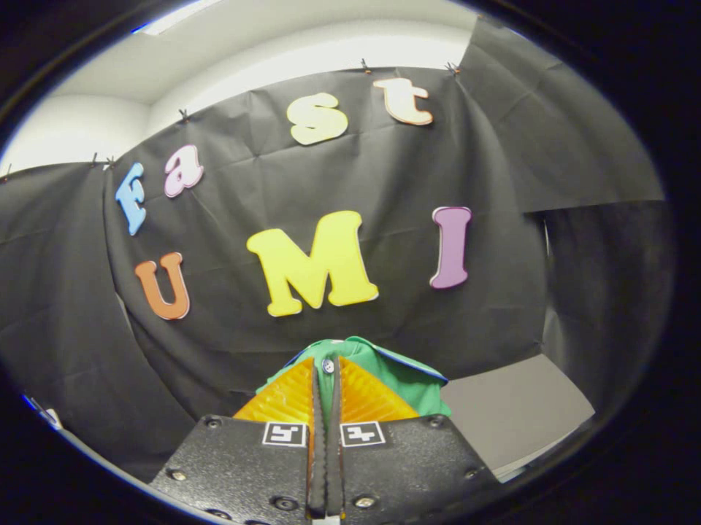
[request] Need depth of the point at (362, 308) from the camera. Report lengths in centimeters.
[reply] 70.4
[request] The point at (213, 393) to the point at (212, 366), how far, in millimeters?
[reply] 219
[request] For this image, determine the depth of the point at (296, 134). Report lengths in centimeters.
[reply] 62.7
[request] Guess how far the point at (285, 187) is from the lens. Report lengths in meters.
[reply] 0.655
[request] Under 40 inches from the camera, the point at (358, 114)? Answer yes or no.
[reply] yes
